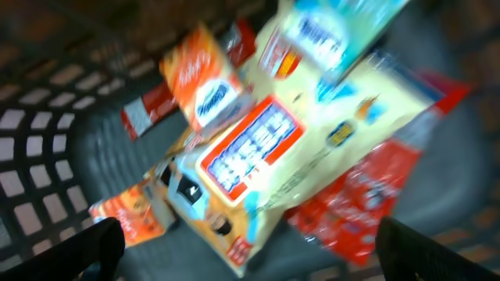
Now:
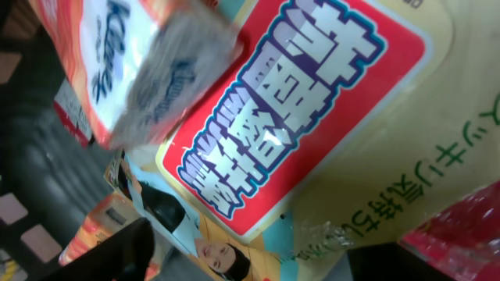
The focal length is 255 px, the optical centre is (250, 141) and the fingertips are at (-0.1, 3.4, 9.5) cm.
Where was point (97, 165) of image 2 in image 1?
[134, 154]
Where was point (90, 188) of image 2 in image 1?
[122, 169]
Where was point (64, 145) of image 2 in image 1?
[114, 137]
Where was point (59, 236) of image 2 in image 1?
[87, 199]
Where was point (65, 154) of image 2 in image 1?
[112, 143]
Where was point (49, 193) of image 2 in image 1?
[88, 168]
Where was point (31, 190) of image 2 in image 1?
[78, 163]
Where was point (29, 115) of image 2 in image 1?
[101, 114]
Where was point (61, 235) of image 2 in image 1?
[88, 198]
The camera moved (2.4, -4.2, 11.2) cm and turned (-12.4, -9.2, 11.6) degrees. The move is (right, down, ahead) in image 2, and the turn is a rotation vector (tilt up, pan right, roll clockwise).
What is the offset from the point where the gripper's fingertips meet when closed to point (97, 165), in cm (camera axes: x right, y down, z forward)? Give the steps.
In image 1: (134, 154)
Lens distortion: small
With the camera's turn undone = (134, 154) rotated by (12.4, 9.2, -11.6) degrees = (179, 118)
Shift in x = 179 − 97 = 82 px
Pixels from centre = 179 − 250 = -71 px
Depth = (focal length × move right − pixels from centre × move ahead) ÷ shift = (255 × 2.4 − (-71) × 11.2) ÷ 82 = (612 − (-795.2)) ÷ 82 = 1407.2 ÷ 82 = 17.2 cm
Right of the camera ≈ -10.5 cm
Down from the camera ≈ 1.6 cm
From the fingertips = (right, down, depth) − fingertips = (-10.5, 1.6, 17.2) − (-0.1, 3.4, 9.5) = (-10.4, -1.8, 7.7) cm
Between the fingers? no
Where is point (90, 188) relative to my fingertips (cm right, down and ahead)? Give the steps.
In image 1: (122, 169)
Lens distortion: small
With the camera's turn undone = (122, 169) rotated by (12.4, 9.2, -11.6) degrees = (173, 133)
Shift in x = 173 − 90 = 83 px
Pixels from centre = 173 − 250 = -77 px
Depth = (focal length × move right − pixels from centre × move ahead) ÷ shift = (255 × 2.4 − (-77) × 11.2) ÷ 83 = (612 − (-862.4)) ÷ 83 = 1474.4 ÷ 83 = 17.8 cm
Right of the camera ≈ -11.4 cm
Down from the camera ≈ 3.3 cm
From the fingertips = (right, down, depth) − fingertips = (-11.4, 3.3, 17.8) − (-0.1, 3.4, 9.5) = (-11.3, -0.1, 8.3) cm
Between the fingers? no
